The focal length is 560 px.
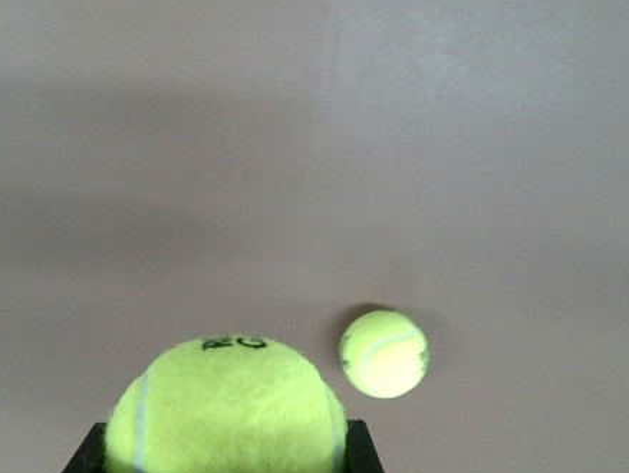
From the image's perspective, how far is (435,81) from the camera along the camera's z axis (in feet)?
1.400

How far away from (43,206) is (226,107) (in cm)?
17.2

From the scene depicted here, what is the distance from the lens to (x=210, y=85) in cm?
42.0

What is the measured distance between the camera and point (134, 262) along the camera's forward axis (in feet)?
1.493

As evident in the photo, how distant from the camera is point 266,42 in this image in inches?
16.29

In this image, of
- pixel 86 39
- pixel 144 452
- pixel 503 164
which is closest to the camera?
pixel 144 452

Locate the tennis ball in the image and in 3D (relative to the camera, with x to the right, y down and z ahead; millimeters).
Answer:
(227, 453), at (-20, 49, 123)

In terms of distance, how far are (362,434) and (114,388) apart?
40.1 cm

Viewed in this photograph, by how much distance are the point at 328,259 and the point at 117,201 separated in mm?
179

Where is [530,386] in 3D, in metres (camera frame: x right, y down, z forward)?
(0.188, 0.131, 0.500)

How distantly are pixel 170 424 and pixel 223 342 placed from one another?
0.091 ft

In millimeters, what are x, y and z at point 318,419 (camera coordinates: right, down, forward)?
(1, 45, 136)

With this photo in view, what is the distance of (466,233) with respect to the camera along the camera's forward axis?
46.0cm

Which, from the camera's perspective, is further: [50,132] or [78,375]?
[78,375]

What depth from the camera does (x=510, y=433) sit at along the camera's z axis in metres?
0.512

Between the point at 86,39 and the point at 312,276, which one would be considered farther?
the point at 312,276

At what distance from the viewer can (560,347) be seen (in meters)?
0.491

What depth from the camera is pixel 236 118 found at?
0.428 meters
